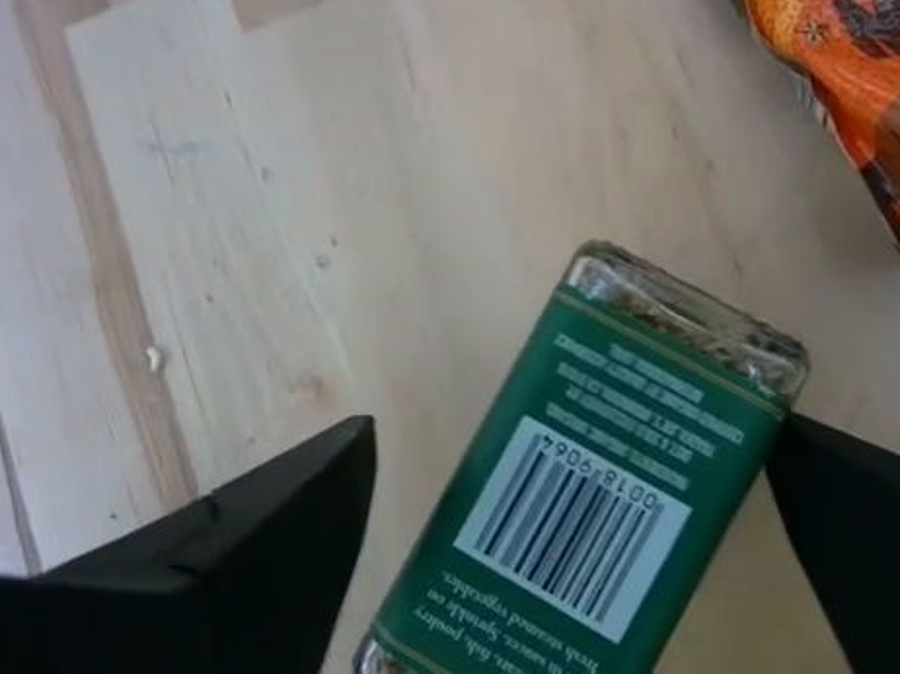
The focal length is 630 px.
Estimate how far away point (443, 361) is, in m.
0.143
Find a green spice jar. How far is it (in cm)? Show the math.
Location: (612, 462)
Edge pixels: (470, 448), (702, 575)
Size in pixels = √((702 - 470)² + (575 - 448)²) = 264 px
Physical size ≈ 4.0 cm
Distance = focal length · physical size / size in pixels = 630 · 4.0 / 264 = 9.5 cm
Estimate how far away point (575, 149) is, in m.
0.143
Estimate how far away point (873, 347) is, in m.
0.134
